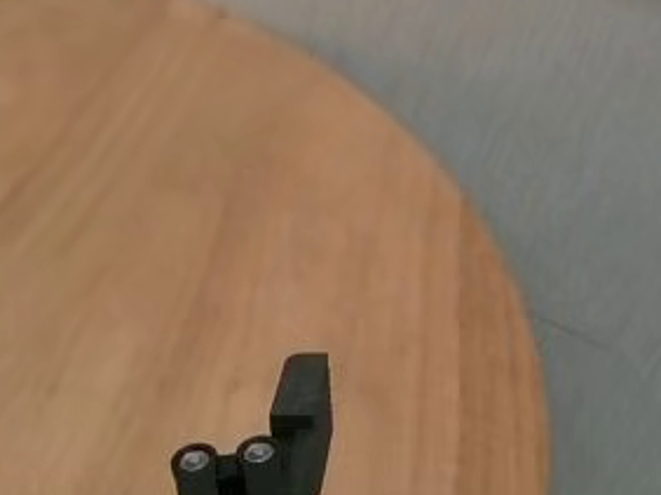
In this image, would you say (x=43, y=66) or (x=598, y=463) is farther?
(x=598, y=463)

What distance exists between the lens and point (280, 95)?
0.524 meters

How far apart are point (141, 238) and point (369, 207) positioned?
114 millimetres

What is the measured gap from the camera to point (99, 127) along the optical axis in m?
0.453

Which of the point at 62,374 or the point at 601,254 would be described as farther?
the point at 601,254

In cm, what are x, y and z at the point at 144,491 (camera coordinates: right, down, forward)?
(-5.6, 7.4, 30.4)

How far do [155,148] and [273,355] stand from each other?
138 mm

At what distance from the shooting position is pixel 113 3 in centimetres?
55.9

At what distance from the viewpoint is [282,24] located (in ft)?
1.924

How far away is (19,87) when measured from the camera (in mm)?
463

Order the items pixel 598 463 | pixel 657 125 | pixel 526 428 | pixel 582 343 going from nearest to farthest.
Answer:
pixel 526 428, pixel 657 125, pixel 582 343, pixel 598 463

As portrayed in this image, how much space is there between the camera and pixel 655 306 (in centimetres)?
58.2

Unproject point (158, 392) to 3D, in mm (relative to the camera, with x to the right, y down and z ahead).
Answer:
(-58, 49, 335)

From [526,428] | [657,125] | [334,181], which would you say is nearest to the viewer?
[526,428]

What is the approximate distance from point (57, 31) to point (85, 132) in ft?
0.319

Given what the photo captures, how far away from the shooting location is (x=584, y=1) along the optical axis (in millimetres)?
503

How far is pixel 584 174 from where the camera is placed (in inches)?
21.91

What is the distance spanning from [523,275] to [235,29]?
0.801 ft

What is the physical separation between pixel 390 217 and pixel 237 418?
0.154m

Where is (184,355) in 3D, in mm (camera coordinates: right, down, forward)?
(-52, 38, 352)

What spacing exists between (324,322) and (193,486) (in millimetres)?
240

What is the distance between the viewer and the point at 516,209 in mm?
586
